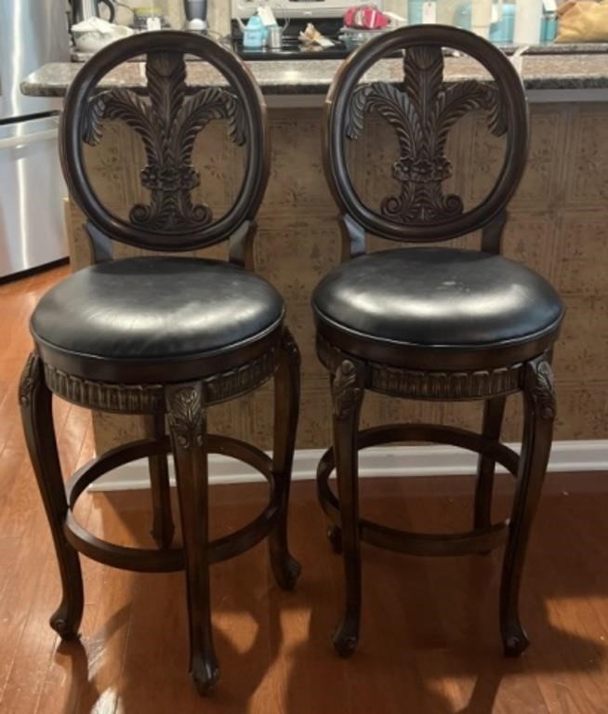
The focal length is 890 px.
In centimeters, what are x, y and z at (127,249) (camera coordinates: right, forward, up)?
(-39, 198, 24)

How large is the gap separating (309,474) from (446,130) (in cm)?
92

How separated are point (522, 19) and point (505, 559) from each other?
2852mm

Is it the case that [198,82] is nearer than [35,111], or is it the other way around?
[198,82]

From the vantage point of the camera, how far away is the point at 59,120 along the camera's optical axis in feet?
5.18

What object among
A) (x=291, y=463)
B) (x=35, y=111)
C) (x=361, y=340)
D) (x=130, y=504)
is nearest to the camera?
(x=361, y=340)

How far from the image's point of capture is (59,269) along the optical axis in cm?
388

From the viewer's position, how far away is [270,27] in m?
4.12

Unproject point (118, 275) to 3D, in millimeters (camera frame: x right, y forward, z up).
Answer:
(-318, 1519, 139)

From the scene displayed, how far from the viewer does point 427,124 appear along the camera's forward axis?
1.66m

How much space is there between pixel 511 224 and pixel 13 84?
7.78ft

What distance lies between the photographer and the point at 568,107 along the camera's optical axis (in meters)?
1.90

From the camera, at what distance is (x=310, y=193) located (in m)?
1.94

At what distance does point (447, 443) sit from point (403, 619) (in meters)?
0.35

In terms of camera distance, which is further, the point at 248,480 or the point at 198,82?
the point at 248,480

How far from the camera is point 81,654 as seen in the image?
1.61 m

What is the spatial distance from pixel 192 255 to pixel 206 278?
1.72 feet

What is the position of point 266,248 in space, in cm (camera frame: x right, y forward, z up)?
(-8, 199, 24)

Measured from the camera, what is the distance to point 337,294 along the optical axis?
1476mm

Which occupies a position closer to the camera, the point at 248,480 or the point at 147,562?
the point at 147,562

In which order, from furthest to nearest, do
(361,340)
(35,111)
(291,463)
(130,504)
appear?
(35,111)
(130,504)
(291,463)
(361,340)

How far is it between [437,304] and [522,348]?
5.8 inches

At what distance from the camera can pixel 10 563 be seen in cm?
187
